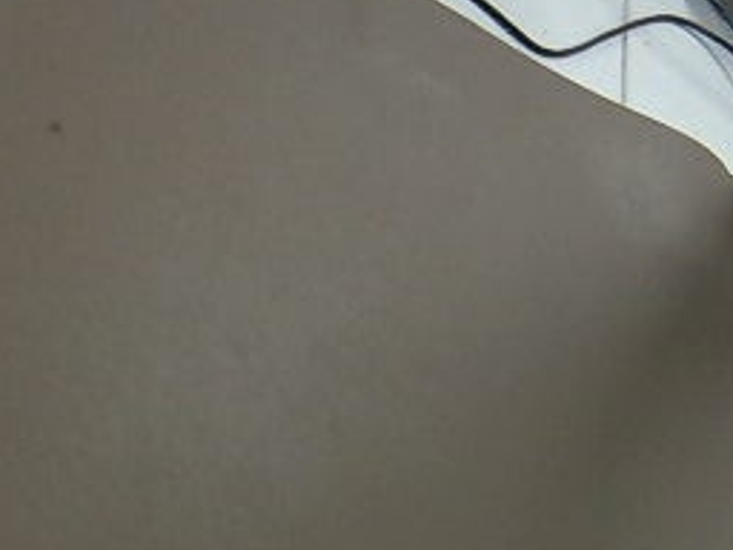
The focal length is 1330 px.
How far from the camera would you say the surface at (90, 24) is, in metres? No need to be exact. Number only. 0.35
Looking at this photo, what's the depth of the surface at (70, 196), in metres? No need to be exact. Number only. 0.32
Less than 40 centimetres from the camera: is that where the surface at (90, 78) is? Yep
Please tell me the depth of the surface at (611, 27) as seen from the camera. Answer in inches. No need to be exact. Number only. 27
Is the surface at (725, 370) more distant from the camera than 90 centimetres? Nope
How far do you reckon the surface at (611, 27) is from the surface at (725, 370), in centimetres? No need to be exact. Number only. 29
